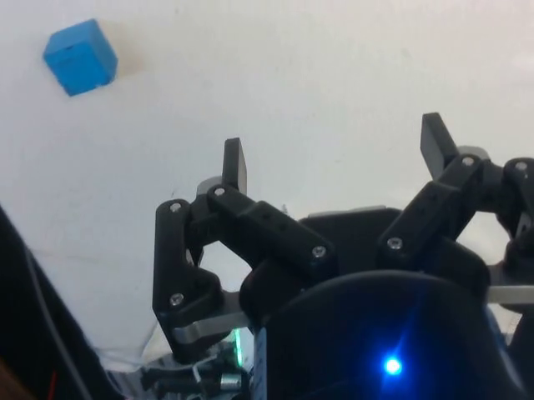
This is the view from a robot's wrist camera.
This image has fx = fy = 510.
**Question:** Distance of the blue cube at pixel (80, 57) from the lens (centimetres)? Format: JSON
**Answer:** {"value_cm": 50.0}

**Question:** Tell me if the blue cube at pixel (80, 57) would slide into a 3 cm opening without touching the sides. Format: JSON
**Answer:** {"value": false}

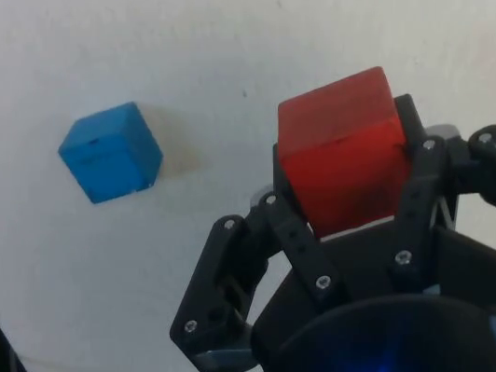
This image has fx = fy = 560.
**Question:** Distance of the blue cube at pixel (110, 153) from the lens (centimetres)? Format: JSON
**Answer:** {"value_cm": 40.1}

